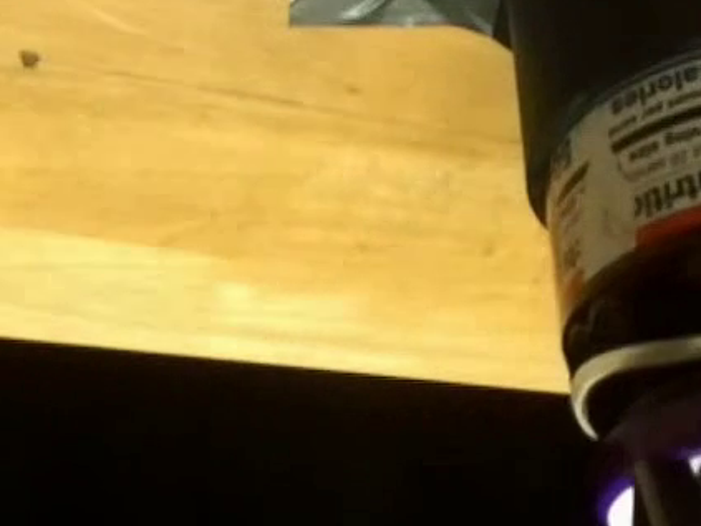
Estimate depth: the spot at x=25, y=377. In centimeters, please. 61.7 cm
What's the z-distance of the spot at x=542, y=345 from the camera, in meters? 0.428 m
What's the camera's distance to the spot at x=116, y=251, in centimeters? 37.2 cm
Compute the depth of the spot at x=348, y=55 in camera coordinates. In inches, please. 11.9 in
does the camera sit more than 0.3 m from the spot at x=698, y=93 nope
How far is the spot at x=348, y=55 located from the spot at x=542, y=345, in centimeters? 16.4 cm
